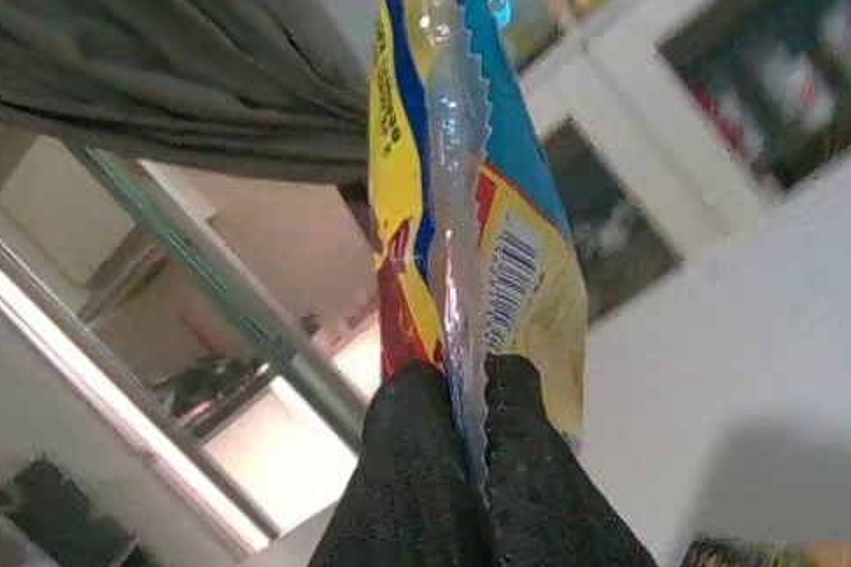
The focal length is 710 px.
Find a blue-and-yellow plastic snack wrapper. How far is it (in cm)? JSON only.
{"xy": [461, 287], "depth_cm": 9.4}
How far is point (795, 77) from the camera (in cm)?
81.6
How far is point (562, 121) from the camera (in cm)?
86.6
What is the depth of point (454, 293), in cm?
9.4
